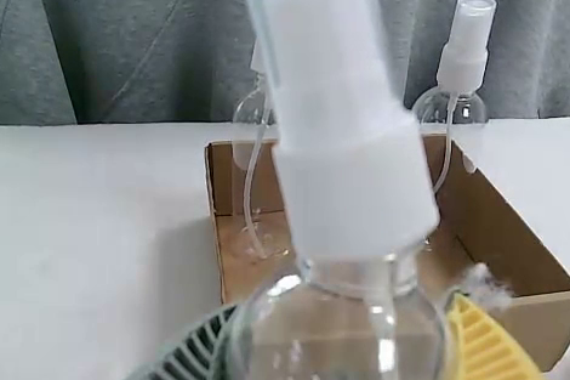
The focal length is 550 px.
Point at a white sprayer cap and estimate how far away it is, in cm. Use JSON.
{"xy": [465, 52], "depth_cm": 26.7}
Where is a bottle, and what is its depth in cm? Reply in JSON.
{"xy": [338, 356], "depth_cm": 9.6}
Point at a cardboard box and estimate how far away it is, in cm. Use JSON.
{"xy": [482, 231], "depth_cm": 33.5}
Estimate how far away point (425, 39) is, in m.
0.49
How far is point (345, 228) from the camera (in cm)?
8.6
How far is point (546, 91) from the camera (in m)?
0.53
